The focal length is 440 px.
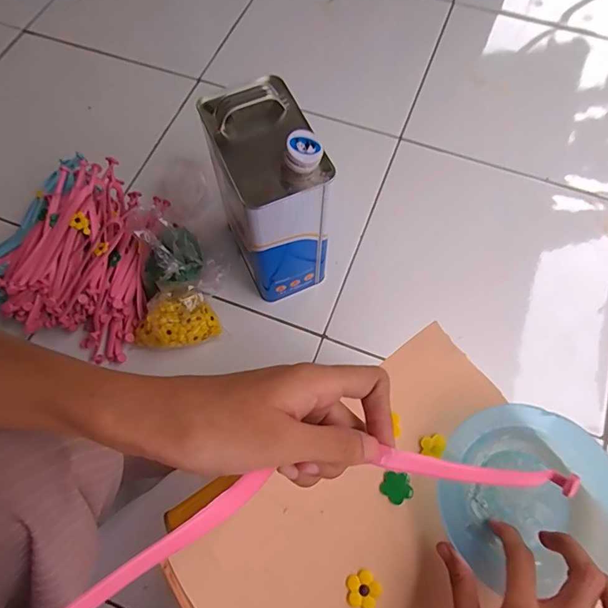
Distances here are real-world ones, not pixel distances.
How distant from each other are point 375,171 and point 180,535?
0.669 meters

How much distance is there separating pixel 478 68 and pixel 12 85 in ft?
2.822

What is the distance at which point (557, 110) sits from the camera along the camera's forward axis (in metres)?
0.772

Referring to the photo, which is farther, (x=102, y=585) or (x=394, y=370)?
(x=394, y=370)

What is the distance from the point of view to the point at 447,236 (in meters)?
0.703

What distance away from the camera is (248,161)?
0.475 meters

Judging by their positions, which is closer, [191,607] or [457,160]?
[191,607]

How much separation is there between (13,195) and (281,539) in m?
0.822

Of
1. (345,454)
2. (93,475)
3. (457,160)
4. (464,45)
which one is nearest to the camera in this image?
(345,454)

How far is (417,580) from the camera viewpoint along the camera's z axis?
1.007 feet

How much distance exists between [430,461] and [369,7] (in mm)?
1019

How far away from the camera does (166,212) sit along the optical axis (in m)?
0.698

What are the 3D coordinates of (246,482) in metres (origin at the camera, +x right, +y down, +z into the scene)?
(-0.024, 0.074, 0.181)

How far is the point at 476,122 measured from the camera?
2.586 feet

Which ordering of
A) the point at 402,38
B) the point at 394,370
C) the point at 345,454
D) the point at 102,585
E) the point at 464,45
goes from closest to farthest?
the point at 102,585 < the point at 345,454 < the point at 394,370 < the point at 464,45 < the point at 402,38

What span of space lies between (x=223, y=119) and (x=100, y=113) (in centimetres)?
44.3

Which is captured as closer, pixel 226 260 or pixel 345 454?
pixel 345 454

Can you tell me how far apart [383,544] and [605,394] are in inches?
17.61

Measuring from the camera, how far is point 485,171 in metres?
0.751

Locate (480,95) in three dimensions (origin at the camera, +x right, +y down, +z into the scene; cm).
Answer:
(32.3, -38.1, 80.4)

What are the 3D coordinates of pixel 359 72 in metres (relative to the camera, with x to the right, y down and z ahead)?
(0.133, -0.552, 1.046)

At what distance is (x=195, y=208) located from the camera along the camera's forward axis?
2.209 ft

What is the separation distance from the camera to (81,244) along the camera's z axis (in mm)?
591
